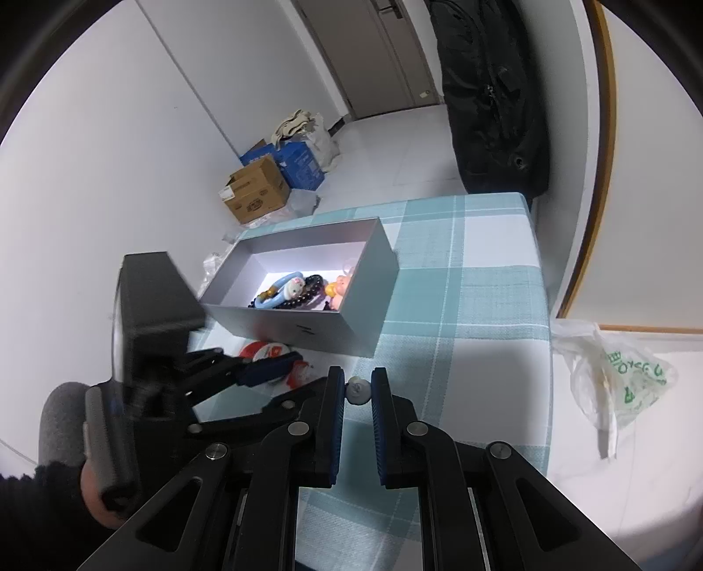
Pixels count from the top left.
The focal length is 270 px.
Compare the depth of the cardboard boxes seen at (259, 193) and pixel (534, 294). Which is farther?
the cardboard boxes seen at (259, 193)
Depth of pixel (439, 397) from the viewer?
17.1cm
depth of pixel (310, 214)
123.0cm
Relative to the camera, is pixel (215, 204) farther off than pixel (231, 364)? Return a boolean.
true
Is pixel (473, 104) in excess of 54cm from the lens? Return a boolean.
false
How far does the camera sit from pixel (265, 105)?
129.9cm
